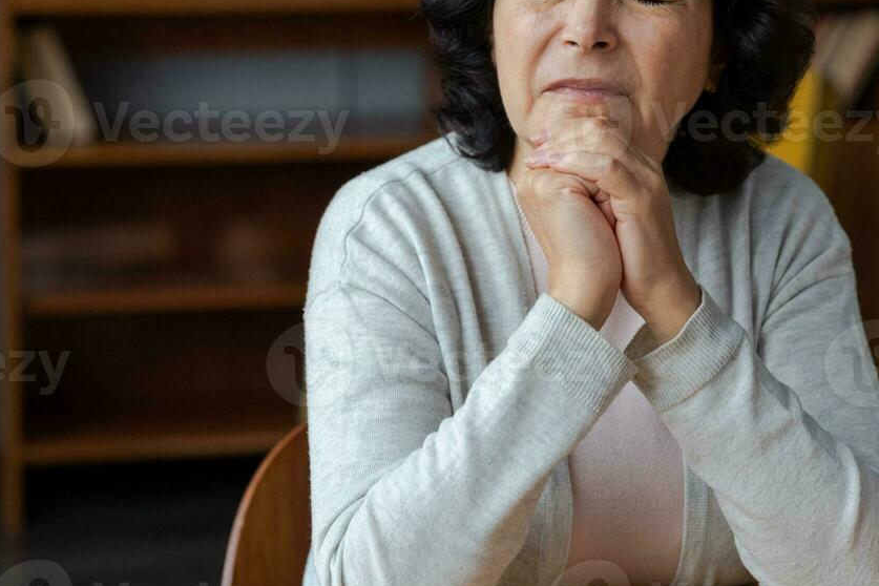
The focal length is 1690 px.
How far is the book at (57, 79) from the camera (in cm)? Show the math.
Endpoints: (26, 28), (77, 148)
Physical size ~ 28.1 cm
Size in the image = sqrt((77 - 26)**2 + (148 - 28)**2) = 130 px
Depth = focal length * physical size / size in the image = 1690 * 28.1 / 130 = 365.3 cm
